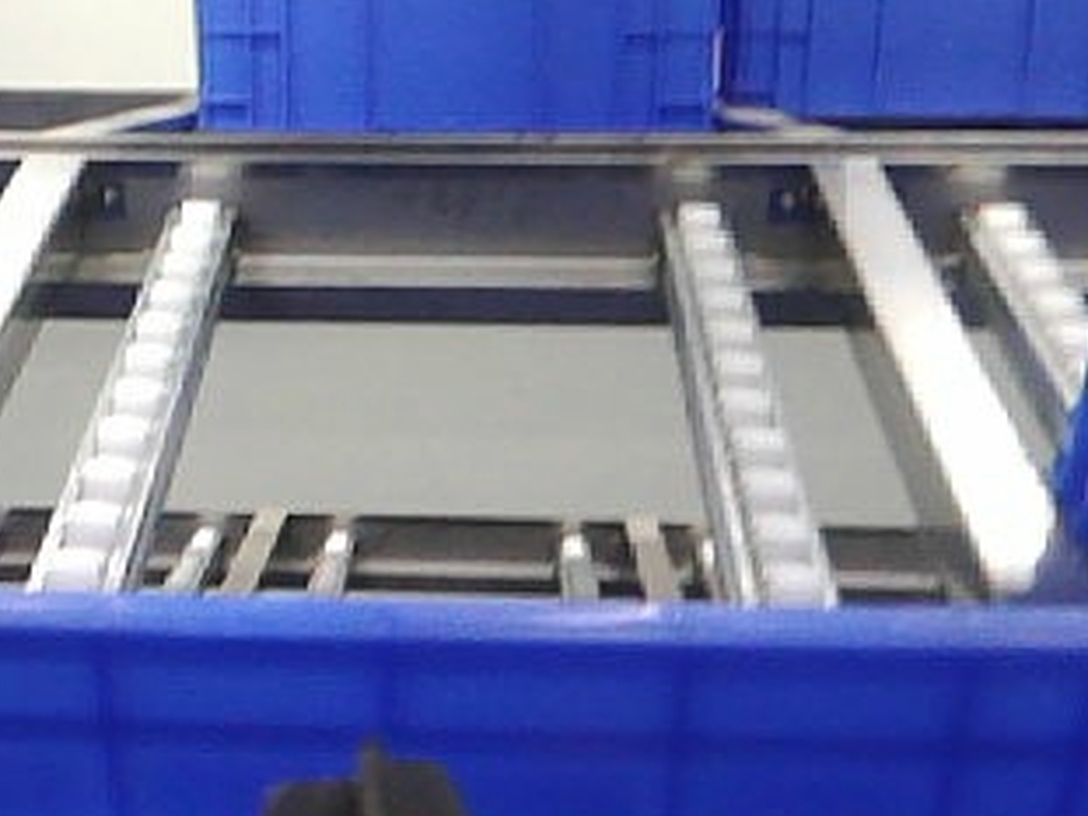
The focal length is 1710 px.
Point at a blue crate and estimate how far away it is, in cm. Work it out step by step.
Location: (330, 33)
Edge pixels: (201, 32), (715, 28)
Size in pixels = sqrt((715 - 201)^2 + (32 - 28)^2) = 514 px
Real size ≈ 38.8 cm
Distance = focal length * real size / size in pixels = 1710 * 38.8 / 514 = 129.1 cm
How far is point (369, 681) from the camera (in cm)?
40.3
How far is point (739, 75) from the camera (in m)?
1.534
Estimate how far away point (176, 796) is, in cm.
42.7
